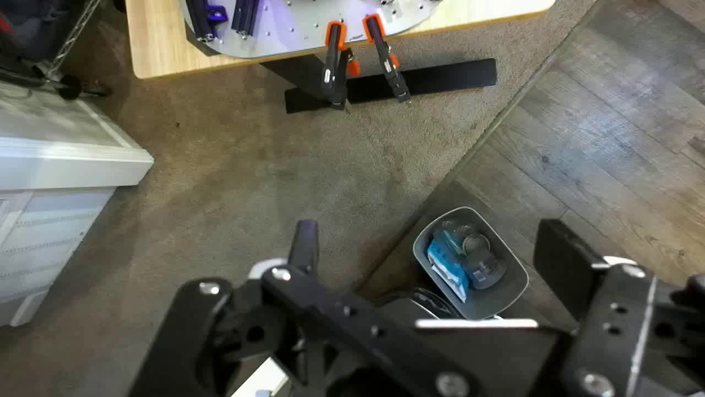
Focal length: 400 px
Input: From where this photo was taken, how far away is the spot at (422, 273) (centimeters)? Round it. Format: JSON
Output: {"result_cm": 130}
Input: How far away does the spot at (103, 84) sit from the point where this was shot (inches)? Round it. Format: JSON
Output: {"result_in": 62}
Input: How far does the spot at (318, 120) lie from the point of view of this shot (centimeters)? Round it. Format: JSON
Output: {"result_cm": 137}
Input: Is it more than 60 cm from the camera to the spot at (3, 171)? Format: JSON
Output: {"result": true}
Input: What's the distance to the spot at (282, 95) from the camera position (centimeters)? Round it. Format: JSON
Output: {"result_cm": 140}
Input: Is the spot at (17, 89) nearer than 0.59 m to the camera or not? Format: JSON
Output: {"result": false}
